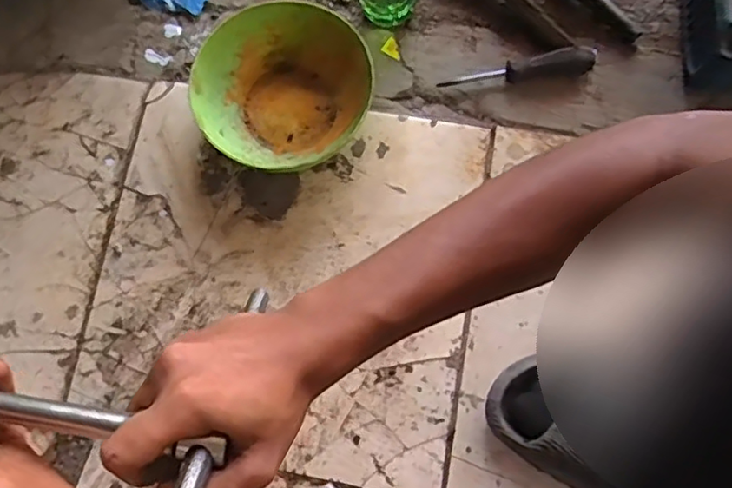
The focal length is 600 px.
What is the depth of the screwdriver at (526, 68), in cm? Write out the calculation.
Edge pixels: (437, 83), (594, 66)
True size across the view ≈ 18.1 cm
Apparent size = √((594 − 437)² + (83 − 66)²) = 158 px
Depth = focal length × true size / apparent size = 600 × 18.1 / 158 = 68.7 cm
